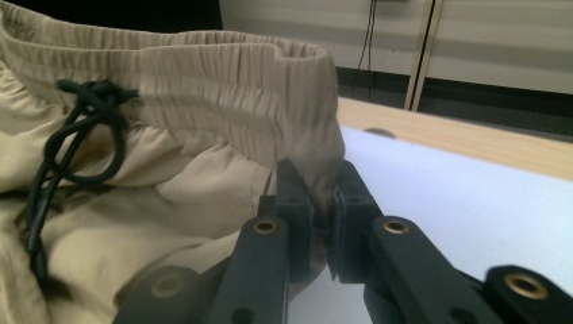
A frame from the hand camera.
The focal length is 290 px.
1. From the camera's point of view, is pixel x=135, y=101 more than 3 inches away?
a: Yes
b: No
a
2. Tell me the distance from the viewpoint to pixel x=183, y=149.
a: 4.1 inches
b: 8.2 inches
b
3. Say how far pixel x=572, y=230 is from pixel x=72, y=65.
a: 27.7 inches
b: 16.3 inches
b
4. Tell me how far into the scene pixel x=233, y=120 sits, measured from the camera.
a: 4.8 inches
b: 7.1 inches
b
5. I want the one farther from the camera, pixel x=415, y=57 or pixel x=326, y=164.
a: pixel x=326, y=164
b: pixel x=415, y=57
b
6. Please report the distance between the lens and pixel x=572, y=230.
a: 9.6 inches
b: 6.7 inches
a
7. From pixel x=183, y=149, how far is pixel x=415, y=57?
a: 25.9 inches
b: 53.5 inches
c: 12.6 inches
b
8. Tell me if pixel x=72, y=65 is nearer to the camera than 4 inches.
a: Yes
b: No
b
